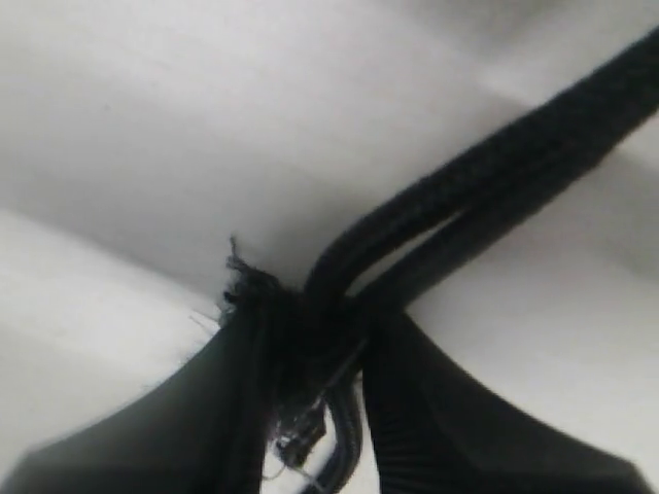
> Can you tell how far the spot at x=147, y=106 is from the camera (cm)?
Somewhere near 9.8 centimeters.
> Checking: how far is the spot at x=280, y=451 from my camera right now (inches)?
Depth: 5.2 inches.
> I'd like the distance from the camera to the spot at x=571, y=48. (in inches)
Close to 3.3 inches.
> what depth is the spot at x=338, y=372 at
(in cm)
Approximately 11.5 centimeters.
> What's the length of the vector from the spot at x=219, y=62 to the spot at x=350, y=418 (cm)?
I get 8.9 centimeters.
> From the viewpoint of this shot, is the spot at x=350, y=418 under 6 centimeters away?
No
